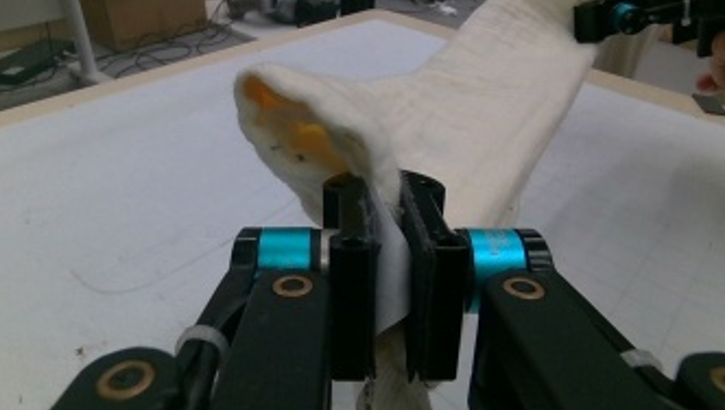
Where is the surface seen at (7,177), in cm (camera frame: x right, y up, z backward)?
(-23.8, 1.8, -30.0)

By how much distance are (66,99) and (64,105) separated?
0.108 feet

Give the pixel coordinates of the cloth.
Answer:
(481, 112)

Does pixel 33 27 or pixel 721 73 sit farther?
pixel 33 27

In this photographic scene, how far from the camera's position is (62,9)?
1.623 metres

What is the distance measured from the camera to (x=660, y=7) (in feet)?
0.906

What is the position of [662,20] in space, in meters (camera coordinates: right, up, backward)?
(0.173, 0.107, -0.280)

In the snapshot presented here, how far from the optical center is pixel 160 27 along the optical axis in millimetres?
2264

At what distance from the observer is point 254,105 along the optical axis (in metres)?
0.137

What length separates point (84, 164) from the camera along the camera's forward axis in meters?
0.318

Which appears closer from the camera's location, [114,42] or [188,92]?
[188,92]

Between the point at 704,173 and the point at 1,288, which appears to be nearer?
the point at 1,288

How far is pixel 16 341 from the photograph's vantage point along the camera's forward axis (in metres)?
0.206

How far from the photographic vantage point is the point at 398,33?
1.911 ft

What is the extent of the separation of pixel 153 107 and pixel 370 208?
0.353 meters

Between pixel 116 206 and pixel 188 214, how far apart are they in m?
0.047

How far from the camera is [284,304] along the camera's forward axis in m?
0.067

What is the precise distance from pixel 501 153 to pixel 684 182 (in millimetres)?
244
